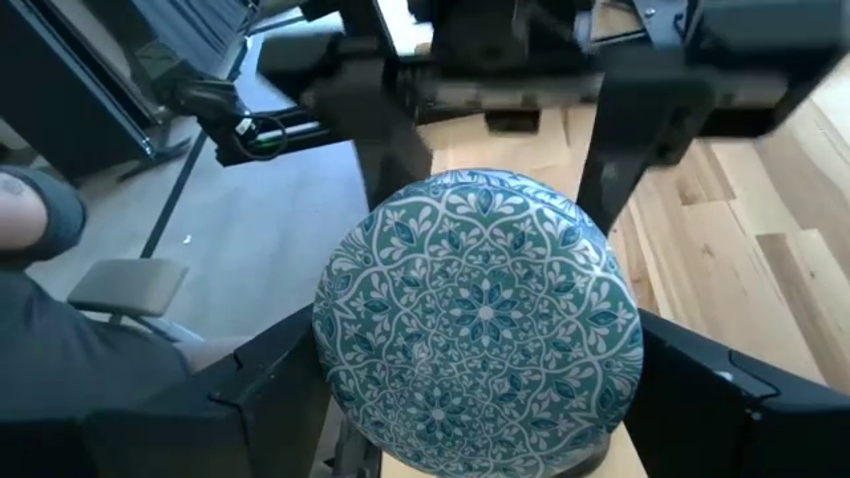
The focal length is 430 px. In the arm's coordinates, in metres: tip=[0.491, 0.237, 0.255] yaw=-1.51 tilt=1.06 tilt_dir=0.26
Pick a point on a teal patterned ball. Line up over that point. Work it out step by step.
Teal patterned ball: at (481, 319)
Going straight down, the gripper lands at: (474, 311)
Error right in the image ≈ 0.008 m
Error up in the image ≈ -0.018 m
Image right, in the arm's axes = (cos(yaw), sin(yaw)) = (cos(-1.51), sin(-1.51)) = (0.061, -0.998)
Image up, in the arm's axes = (-sin(yaw), cos(yaw)) = (0.998, 0.061)
Move = error right × image right + error up × image up = 0.008 × (0.061, -0.998) + (-0.018) × (0.998, 0.061) = (-0.017, -0.009) m
New position = tip + move = (0.491, 0.237) + (-0.017, -0.009) = (0.474, 0.228) m
Distance to move = √((-0.017)² + (-0.009)²) = 0.019 m
Already lined up (within 0.02 m)? 0.019 < 0.02, so yes
